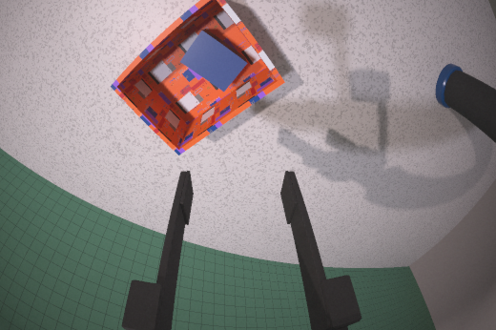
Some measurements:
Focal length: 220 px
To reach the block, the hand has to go left.
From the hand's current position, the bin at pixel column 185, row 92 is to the left.
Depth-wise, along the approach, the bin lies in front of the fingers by 6 inches.
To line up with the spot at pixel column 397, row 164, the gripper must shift right.
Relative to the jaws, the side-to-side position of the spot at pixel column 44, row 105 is 13 inches left.
